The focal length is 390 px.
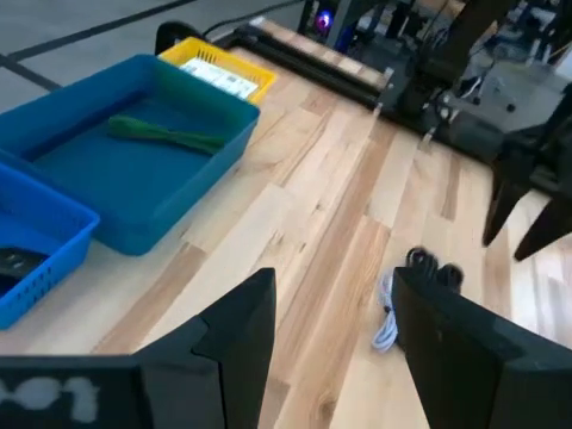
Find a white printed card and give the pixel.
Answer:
[221,81]

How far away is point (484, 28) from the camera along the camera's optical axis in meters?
0.566

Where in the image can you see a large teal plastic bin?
(157,196)

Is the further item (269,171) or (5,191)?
(269,171)

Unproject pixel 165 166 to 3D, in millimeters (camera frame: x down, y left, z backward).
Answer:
(-60, 150, -489)

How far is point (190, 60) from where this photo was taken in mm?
613

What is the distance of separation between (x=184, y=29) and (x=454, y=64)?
45.9 centimetres

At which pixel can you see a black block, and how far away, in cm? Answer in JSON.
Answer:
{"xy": [10, 265], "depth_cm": 31.3}

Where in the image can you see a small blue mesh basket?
(50, 221)

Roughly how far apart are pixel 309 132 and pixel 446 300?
1.873 ft

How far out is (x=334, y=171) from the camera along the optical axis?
0.580 metres

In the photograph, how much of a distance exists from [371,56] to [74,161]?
8.609ft

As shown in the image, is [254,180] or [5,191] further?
[254,180]

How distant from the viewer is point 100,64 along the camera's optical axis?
2099mm

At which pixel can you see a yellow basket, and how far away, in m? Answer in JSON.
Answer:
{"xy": [253, 73], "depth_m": 0.615}

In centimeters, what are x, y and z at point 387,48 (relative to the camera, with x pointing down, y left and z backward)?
(-126.0, -77.5, -289.7)

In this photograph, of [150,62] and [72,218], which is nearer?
[72,218]

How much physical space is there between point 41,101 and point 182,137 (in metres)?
0.157

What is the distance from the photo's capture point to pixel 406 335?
93mm

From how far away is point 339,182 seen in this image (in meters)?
0.563

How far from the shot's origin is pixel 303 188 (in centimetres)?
53.2

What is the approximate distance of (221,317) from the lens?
2.93 inches
